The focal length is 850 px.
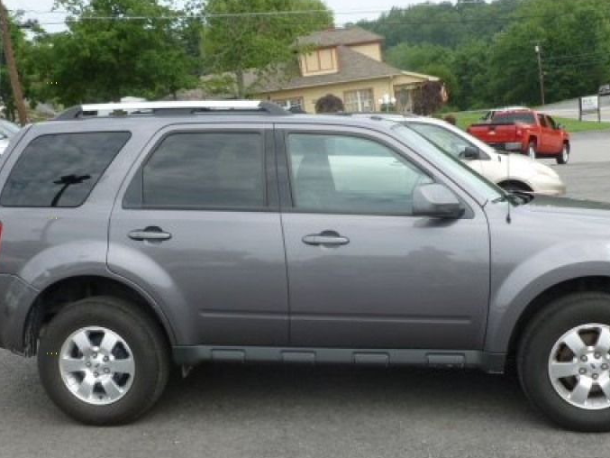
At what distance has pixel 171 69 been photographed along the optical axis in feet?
118

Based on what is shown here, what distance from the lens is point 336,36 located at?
62354 mm

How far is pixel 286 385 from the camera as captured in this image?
564 centimetres

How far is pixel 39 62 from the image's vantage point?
120 feet

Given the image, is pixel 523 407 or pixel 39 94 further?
pixel 39 94

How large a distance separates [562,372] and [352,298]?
3.96 ft

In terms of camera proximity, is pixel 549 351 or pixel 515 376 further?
pixel 515 376

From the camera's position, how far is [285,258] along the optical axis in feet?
15.6

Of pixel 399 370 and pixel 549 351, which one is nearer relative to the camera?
pixel 549 351

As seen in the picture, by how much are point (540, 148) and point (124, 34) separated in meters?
18.1

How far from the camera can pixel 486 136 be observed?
2724 cm

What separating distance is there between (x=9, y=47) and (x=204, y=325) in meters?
29.3

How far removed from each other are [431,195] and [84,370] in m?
2.24

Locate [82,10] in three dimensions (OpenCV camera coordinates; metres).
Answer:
(-9.54, -9.37, 36.81)

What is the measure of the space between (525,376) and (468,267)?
0.68 m

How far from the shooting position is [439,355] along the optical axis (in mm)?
4720

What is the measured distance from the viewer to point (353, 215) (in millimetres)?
4771

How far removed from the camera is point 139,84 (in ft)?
118

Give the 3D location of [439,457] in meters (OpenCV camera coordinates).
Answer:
(0.70, 1.19, 4.35)

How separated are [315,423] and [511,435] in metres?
1.12

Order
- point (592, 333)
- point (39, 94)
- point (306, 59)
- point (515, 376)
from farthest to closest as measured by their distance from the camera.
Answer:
point (306, 59)
point (39, 94)
point (515, 376)
point (592, 333)

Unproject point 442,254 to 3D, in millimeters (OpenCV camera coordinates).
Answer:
(757, 141, 4624)

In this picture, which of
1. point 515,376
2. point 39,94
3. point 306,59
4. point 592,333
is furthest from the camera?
point 306,59
